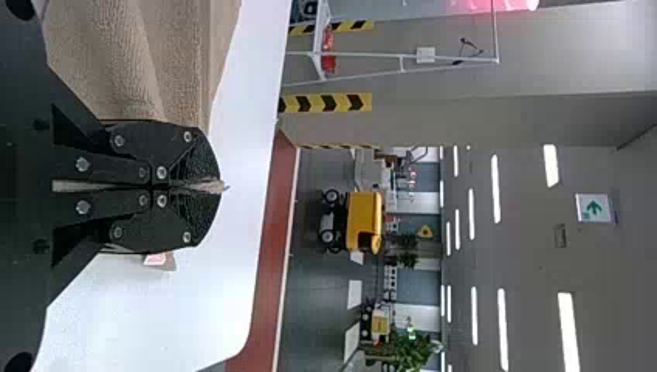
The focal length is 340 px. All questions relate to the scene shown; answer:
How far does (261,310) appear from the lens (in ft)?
8.354

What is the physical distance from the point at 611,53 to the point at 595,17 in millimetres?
278

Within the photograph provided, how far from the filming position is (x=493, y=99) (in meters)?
2.146

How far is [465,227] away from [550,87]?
7.679 metres

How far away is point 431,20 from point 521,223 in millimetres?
3672

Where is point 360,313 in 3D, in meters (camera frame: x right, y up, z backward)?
(0.633, -3.072, -7.975)

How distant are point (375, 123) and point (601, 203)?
192.1cm

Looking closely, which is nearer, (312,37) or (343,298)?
(312,37)

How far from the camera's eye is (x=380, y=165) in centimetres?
726.9

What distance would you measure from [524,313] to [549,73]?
3.825m

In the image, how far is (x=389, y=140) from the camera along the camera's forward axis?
111.66 inches

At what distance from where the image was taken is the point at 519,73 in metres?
2.124

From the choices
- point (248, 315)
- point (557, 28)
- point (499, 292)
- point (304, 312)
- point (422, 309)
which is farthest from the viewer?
point (422, 309)

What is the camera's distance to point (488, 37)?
7.374 feet

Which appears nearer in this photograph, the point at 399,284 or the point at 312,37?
the point at 312,37

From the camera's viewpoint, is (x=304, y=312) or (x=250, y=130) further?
(x=304, y=312)

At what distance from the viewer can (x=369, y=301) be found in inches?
387.65

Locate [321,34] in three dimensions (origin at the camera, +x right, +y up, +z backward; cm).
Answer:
(-7.9, 97.7, -218.9)

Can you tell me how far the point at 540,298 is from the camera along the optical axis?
4.103 metres

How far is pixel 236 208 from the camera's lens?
1.655 feet

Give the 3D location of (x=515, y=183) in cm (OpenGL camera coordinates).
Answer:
(282.7, 1.4, -521.1)

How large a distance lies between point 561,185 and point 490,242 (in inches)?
129.65

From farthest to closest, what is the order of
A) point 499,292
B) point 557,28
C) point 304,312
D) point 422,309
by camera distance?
1. point 422,309
2. point 499,292
3. point 304,312
4. point 557,28
